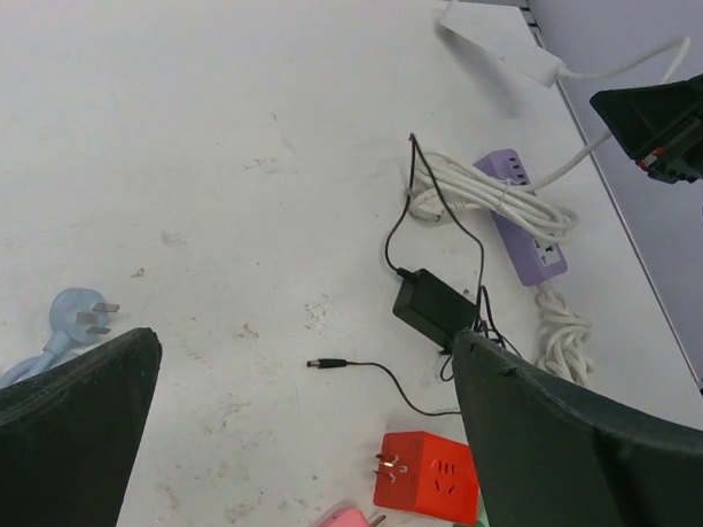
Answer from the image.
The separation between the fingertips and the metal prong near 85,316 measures 24 cm.
